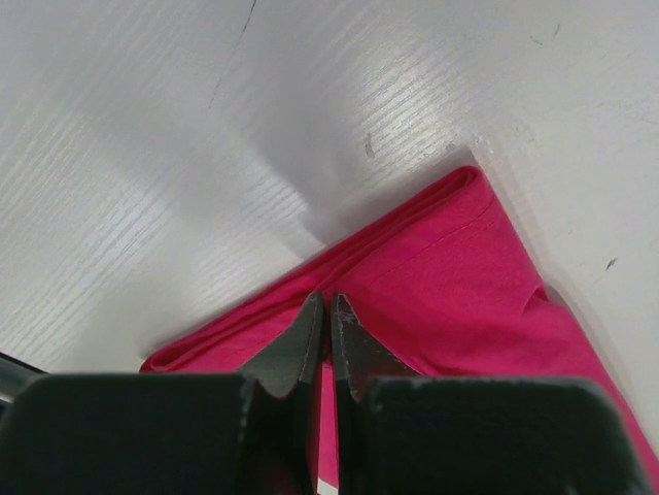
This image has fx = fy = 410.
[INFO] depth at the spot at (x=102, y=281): 184 millimetres
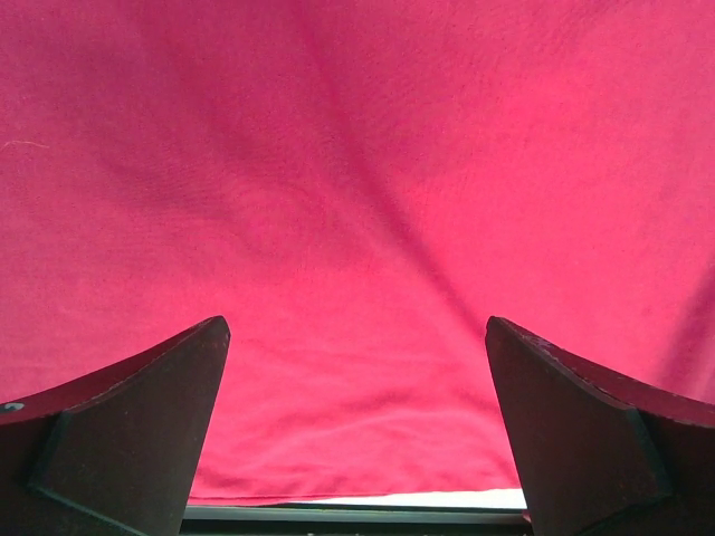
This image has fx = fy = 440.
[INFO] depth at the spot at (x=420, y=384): 253 millimetres
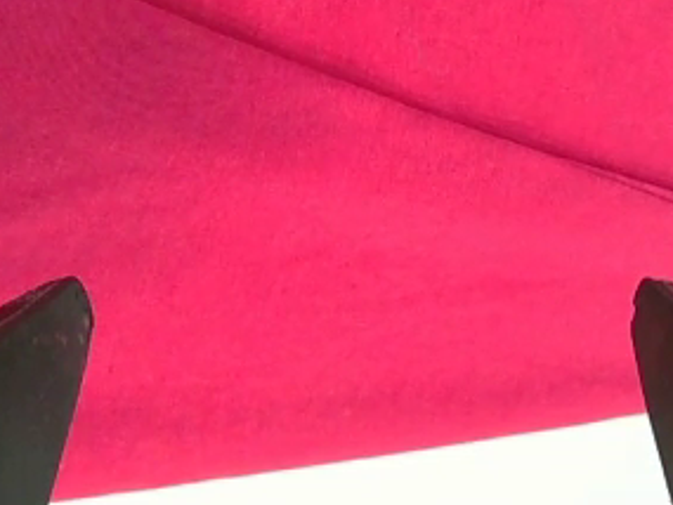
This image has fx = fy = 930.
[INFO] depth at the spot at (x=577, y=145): 278 millimetres
